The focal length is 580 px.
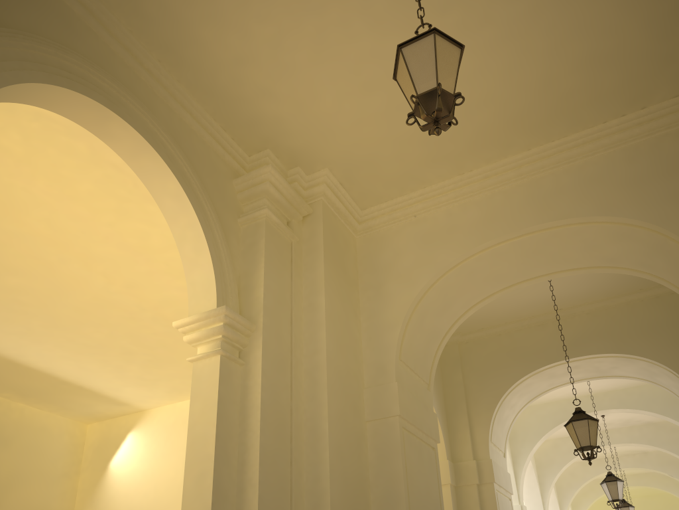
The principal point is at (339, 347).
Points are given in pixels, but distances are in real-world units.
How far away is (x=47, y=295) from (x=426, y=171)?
22.7 feet

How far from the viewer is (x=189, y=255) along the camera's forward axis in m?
6.16

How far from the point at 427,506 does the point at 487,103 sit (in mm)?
4788

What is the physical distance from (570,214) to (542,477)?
546 inches

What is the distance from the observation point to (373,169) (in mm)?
7473

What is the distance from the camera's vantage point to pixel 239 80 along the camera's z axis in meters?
6.18

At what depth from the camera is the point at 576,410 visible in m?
8.79

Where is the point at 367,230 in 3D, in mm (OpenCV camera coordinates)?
(399, -1655, 8224)

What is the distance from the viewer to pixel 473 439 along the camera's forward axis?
11.1 m

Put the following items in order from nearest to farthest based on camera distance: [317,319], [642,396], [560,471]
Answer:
[317,319] < [642,396] < [560,471]

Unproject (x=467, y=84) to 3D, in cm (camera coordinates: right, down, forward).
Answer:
(139, -287, 633)

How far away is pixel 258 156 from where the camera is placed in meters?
7.12

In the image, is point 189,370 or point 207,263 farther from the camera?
point 189,370

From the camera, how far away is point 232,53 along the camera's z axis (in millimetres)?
5891

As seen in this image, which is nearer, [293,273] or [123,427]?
[293,273]

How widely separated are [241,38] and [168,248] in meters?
3.98

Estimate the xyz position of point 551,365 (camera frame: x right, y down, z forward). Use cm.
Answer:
(400, 34, 1097)

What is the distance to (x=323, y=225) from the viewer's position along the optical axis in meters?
7.40

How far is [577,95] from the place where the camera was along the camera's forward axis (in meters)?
6.52

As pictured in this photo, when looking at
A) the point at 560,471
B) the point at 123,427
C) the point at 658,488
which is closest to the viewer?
the point at 123,427

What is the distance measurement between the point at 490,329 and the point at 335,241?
5.16 meters

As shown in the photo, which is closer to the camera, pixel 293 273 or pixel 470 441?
pixel 293 273

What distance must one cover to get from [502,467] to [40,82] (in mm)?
10018
